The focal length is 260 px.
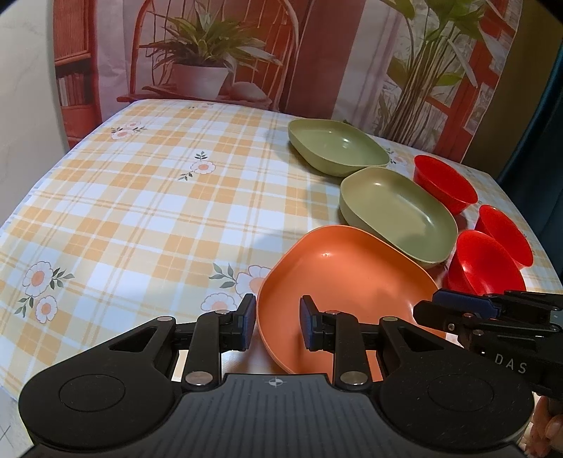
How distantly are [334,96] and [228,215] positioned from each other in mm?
466

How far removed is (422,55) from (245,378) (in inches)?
26.85

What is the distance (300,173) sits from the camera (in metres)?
0.350

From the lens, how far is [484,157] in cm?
59.6

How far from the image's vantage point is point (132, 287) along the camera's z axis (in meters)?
0.196

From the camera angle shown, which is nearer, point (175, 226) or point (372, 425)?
point (372, 425)

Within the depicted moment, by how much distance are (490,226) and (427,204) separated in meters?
0.132

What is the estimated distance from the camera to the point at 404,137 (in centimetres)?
59.5

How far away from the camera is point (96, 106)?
23.04 inches

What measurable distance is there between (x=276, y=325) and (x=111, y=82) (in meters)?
0.773

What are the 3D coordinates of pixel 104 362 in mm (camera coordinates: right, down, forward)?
(-49, 35, 57)

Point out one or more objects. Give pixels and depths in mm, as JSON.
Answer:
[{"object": "checked desk", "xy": [141, 211], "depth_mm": 254}, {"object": "orange plate", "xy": [347, 278], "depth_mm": 224}]

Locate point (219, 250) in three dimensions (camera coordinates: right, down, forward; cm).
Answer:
(-5.2, 1.1, 24.0)

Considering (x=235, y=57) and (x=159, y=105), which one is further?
(x=235, y=57)

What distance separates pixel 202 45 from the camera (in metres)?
0.478

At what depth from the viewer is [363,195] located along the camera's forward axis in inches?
12.58

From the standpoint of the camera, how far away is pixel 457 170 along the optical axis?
509 millimetres
